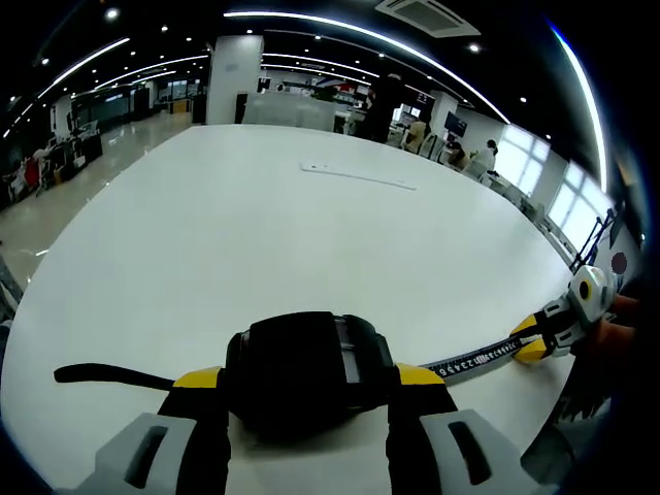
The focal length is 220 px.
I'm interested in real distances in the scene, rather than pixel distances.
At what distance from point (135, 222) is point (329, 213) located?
11.29 inches

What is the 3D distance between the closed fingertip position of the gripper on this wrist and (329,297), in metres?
0.088

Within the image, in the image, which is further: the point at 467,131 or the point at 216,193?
the point at 467,131

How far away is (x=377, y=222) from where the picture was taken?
1.024 ft

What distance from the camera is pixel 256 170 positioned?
383 millimetres

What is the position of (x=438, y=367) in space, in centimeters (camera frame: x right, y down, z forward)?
(11.0, 9.6, 15.8)

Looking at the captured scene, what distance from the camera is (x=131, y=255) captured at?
18.8 cm

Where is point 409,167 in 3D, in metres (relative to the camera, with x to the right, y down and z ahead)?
(0.300, -0.305, 0.616)

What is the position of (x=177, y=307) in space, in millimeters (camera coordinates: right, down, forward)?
(-123, 41, 161)

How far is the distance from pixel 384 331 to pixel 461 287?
0.146 metres

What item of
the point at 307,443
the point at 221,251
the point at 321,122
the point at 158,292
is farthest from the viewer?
the point at 321,122

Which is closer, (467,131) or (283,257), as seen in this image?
(283,257)

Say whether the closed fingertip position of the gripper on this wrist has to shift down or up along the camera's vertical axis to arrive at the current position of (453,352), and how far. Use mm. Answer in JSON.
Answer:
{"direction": "down", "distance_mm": 31}

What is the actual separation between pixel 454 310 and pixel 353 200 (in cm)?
23.1

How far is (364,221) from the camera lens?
0.307m

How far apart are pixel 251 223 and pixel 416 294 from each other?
21.2cm

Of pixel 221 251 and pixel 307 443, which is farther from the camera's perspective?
pixel 221 251

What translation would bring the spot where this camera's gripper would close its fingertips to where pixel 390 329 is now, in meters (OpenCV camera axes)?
(0.062, 0.003, 0.068)

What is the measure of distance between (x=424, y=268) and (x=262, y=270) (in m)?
0.195

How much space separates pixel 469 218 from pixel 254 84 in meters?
4.917

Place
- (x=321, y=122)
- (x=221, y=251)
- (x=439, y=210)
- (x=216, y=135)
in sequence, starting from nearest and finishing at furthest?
1. (x=221, y=251)
2. (x=439, y=210)
3. (x=216, y=135)
4. (x=321, y=122)

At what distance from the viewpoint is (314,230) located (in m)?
0.270

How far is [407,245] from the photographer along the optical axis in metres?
0.283

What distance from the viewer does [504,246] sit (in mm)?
371

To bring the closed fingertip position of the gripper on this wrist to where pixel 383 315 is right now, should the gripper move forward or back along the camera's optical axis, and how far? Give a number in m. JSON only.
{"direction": "forward", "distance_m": 0.079}

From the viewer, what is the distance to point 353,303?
199 millimetres

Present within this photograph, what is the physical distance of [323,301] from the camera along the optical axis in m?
0.196
